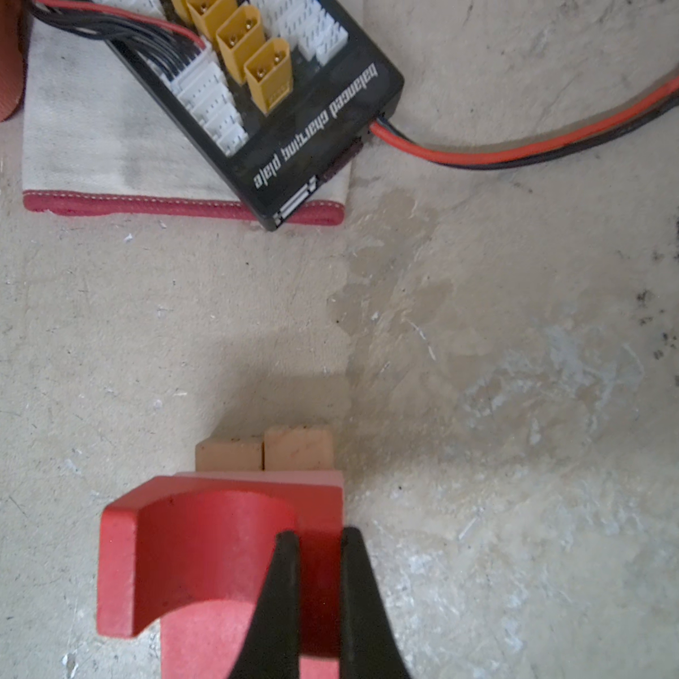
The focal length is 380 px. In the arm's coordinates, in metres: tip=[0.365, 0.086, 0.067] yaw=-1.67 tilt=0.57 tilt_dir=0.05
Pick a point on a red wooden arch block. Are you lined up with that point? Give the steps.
Red wooden arch block: pixel (203, 546)
Where the gripper would land: (320, 490)
Offset right in the picture ~ -0.029 m
Offset up in the picture ~ -0.003 m
Picture right, in the arm's axes = (cos(yaw), sin(yaw)) = (cos(-1.67), sin(-1.67)) = (-0.099, -0.995)
Picture up, in the arm's axes = (-sin(yaw), cos(yaw)) = (0.995, -0.099)
Move = offset right * picture right + offset up * picture up = -0.029 * (-0.099, -0.995) + (-0.003) * (0.995, -0.099) = (0.000, 0.029) m
New position = tip + move = (0.365, 0.086) + (0.000, 0.029) = (0.365, 0.115) m
Length of the move = sqrt(0.000**2 + 0.029**2) = 0.029 m
Lined up (within 0.02 m)? 0.029 >= 0.02, so no
